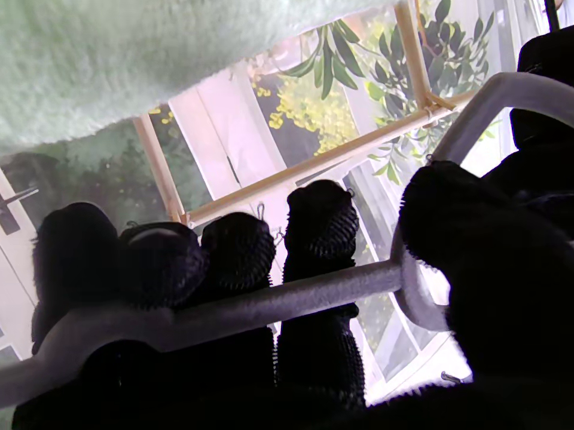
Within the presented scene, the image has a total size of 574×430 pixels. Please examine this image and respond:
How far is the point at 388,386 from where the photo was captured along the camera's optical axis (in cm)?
59.3

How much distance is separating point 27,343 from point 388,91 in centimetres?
69.2

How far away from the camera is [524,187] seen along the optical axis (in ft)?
0.414

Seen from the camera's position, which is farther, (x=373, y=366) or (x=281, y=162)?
(x=373, y=366)

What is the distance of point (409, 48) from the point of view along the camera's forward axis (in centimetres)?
35.0

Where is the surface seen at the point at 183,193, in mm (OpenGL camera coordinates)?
(-137, 28, -417)

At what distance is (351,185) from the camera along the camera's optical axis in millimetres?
569

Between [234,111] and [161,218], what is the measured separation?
18.5 cm

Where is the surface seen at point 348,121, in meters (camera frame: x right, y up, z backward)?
(0.103, 0.160, -0.581)

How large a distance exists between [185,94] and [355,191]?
315 mm

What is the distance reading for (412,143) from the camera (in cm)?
67.4

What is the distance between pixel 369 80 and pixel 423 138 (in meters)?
0.172

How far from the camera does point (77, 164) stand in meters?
0.365

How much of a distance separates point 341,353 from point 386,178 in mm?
565

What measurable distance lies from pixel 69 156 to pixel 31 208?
76 mm

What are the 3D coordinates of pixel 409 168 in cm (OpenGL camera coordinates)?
(22.8, 8.8, -65.9)

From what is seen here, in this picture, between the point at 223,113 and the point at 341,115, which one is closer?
the point at 223,113

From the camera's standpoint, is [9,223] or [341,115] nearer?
[9,223]

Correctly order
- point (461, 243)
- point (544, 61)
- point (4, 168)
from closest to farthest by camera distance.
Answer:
point (461, 243), point (544, 61), point (4, 168)

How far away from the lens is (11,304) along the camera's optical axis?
0.347 metres

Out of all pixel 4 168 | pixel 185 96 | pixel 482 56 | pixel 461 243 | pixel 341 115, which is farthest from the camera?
pixel 482 56

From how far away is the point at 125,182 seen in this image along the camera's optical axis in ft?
1.275

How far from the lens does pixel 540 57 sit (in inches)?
5.60
